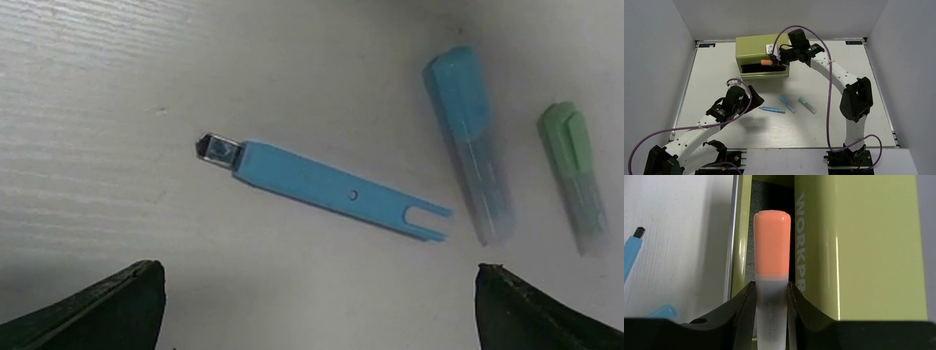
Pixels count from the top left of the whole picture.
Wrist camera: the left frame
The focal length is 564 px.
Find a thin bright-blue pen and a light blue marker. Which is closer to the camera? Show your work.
Thin bright-blue pen: at (319, 182), depth ~ 25.2 cm
Light blue marker: at (469, 144), depth ~ 29.5 cm
Compare the depths: 25.2 < 29.5
Closer to the camera: thin bright-blue pen
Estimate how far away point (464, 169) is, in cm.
30.7
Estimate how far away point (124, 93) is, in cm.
20.6
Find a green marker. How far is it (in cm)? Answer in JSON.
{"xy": [574, 171], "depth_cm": 35.4}
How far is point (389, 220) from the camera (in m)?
0.276
